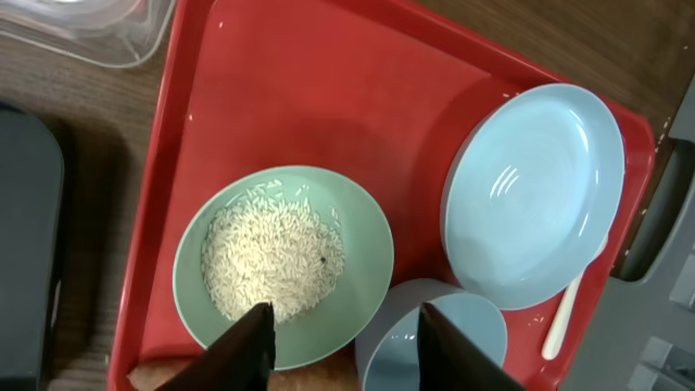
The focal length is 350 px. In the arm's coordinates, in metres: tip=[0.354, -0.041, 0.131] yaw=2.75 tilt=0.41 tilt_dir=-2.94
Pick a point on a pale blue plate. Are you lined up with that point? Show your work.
Pale blue plate: pixel (534, 184)
Where the gripper would land: (273, 203)
Error right in the picture: about 0.220 m
Error up in the picture: about -0.001 m
Picture right, in the arm's axes = (cos(yaw), sin(yaw)) = (cos(2.75), sin(2.75)) = (-0.924, 0.382)
Picture up, in the arm's axes = (-sin(yaw), cos(yaw)) = (-0.382, -0.924)
Move = error right * picture right + error up * picture up = 0.220 * (-0.924, 0.382) + (-0.001) * (-0.382, -0.924) = (-0.203, 0.085) m
New position = tip + move = (0.354, -0.041) + (-0.203, 0.085) = (0.151, 0.044) m
Distance to move = sqrt((-0.203)^2 + 0.085^2) = 0.220 m
Lined up (within 0.02 m)? 0.220 >= 0.02, so no
